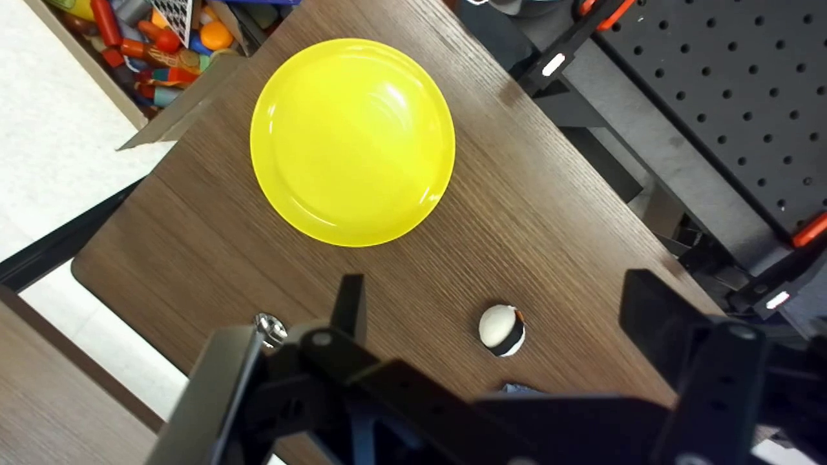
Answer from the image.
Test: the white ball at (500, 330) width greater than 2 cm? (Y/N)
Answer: Y
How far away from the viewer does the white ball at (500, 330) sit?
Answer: approx. 45.1 cm
